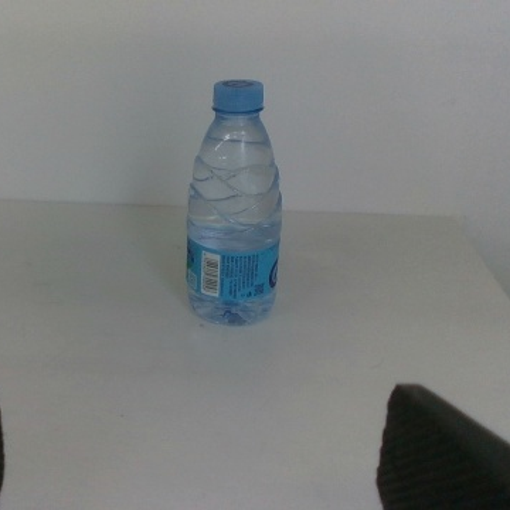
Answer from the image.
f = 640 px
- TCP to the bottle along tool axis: 12 in
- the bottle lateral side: right
